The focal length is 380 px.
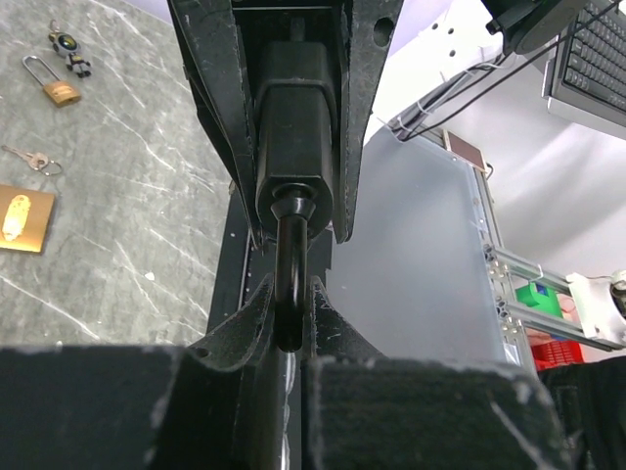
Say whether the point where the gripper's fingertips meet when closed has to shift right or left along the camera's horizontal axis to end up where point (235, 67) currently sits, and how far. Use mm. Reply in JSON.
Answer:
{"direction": "left", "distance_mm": 19}

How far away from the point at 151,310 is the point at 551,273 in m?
0.834

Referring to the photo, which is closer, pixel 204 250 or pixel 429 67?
pixel 429 67

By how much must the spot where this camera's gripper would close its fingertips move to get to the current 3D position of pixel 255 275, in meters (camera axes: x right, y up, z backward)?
(-0.065, -0.031, -0.339)

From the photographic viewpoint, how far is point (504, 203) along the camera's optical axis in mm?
1190

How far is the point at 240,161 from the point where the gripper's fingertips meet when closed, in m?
0.051

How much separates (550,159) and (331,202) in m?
1.152

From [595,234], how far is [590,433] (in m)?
0.797

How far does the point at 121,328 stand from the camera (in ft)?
1.259

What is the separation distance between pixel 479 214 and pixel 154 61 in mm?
703

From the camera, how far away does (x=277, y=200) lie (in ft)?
0.395

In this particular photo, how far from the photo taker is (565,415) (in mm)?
804

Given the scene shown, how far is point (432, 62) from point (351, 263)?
29.5cm

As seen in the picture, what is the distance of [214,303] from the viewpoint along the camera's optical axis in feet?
1.468

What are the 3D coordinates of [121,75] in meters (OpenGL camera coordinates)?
(-0.259, 0.220, -0.516)

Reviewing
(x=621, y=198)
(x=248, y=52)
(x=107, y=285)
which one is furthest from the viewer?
(x=621, y=198)

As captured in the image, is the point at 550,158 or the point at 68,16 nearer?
the point at 68,16

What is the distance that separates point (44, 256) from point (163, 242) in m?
0.117

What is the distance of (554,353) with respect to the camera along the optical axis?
55.67 inches

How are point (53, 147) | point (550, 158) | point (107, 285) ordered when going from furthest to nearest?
point (550, 158), point (53, 147), point (107, 285)

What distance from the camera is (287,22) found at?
13.0 cm

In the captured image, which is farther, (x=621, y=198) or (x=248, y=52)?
(x=621, y=198)

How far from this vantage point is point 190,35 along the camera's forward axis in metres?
0.116

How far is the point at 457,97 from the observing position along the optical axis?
30.52 inches

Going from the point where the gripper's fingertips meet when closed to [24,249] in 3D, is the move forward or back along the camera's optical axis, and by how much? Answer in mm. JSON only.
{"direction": "forward", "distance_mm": 210}

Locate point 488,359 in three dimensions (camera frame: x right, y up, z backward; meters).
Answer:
(0.303, -0.209, -0.651)

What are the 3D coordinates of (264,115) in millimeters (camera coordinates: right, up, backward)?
(-15, 39, -122)
